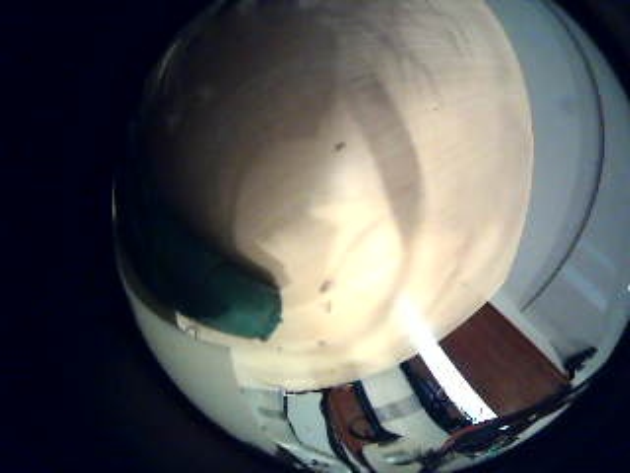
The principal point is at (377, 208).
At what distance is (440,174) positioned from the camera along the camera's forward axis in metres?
0.06

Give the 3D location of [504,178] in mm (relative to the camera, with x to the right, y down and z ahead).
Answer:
(93, -22, 86)

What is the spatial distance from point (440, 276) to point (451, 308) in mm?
90

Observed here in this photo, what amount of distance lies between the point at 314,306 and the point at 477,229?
0.11m

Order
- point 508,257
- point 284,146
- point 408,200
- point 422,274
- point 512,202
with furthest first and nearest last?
point 508,257 → point 512,202 → point 422,274 → point 408,200 → point 284,146

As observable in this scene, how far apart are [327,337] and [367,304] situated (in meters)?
0.05

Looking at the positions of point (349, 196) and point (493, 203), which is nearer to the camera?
point (349, 196)

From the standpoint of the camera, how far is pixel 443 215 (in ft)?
0.23

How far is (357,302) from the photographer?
0.07 m

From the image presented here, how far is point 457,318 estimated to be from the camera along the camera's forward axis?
0.17 m

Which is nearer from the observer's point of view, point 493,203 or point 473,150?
point 473,150

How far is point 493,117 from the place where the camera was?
6.2 centimetres

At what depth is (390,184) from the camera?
0.05 m

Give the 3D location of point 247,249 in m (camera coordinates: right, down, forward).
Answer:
(-0.048, 0.015, 0.042)

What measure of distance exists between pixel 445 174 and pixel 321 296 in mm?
82

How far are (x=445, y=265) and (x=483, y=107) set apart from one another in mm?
98

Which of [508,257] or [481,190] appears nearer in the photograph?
[481,190]

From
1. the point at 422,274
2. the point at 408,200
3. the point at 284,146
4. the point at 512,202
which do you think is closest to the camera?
the point at 284,146

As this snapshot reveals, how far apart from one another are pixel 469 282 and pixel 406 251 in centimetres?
11.2

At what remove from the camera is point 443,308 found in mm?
126

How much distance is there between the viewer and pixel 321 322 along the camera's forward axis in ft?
0.23

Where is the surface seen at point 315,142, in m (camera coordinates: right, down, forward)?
(-0.019, -0.020, 0.040)

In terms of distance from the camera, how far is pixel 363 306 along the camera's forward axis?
2.99 inches
